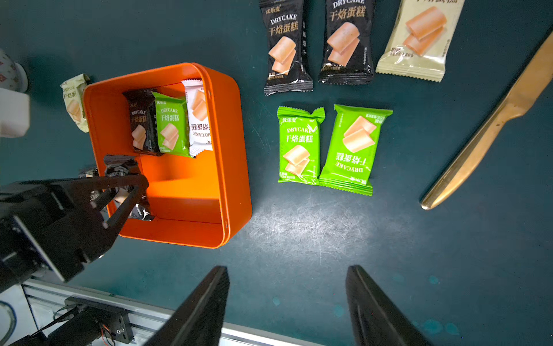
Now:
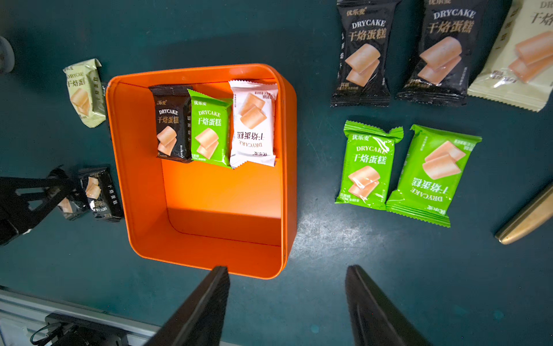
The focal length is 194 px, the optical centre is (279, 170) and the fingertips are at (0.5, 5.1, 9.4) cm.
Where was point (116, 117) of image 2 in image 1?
[93, 119]
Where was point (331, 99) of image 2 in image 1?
[264, 88]
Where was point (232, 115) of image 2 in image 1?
[187, 111]
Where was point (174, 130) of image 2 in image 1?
[144, 127]
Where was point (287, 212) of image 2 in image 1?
[226, 191]
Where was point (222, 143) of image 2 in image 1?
[181, 136]
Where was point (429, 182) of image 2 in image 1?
[350, 155]
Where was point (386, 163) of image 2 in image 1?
[313, 142]
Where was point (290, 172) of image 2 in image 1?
[228, 156]
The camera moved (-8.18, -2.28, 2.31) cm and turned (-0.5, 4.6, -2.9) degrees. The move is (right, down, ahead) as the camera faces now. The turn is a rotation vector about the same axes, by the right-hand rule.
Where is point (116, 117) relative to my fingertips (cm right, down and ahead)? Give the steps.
Match in image 1: (93, 119)
Lens distortion: small
Corrected for the turn = (93, 119) rotated by (0.5, -4.6, 2.9) degrees = (63, 102)
Parallax in x = 63 - 116 = -53 px
Pixels from centre = 63 - 279 = -216 px
Depth = (focal length * move right - pixels from centre * move ahead) / parallax = (194 * (-8.18) - (-216) * 2.31) / (-53) = (-1586.92 - (-498.96)) / (-53) = -1087.96 / (-53) = 20.5 cm
Right of the camera: about -17.3 cm
Down from the camera: about -5.3 cm
From the fingertips = (right, down, depth) - fingertips = (-17.3, -5.3, 20.5) - (0.5, 5.1, 9.4) = (-17.8, -10.4, 11.1) cm
Would the fingertips close on that exact spot? no
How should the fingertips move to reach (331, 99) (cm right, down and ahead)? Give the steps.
Match in image 1: (264, 88)
Lens distortion: small
Corrected for the turn = (264, 88) rotated by (0.5, -4.6, 2.9) degrees = (252, 84)
Parallax in x = 252 - 331 = -79 px
Pixels from centre = 252 - 279 = -27 px
Depth = (focal length * move right - pixels from centre * move ahead) / parallax = (194 * (-8.18) - (-27) * 2.31) / (-79) = (-1586.92 - (-62.37)) / (-79) = -1524.55 / (-79) = 19.3 cm
Right of the camera: about 5.2 cm
Down from the camera: about -6.6 cm
From the fingertips = (right, down, depth) - fingertips = (5.2, -6.6, 19.3) - (0.5, 5.1, 9.4) = (4.7, -11.7, 9.9) cm
Would the fingertips close on that exact spot? no
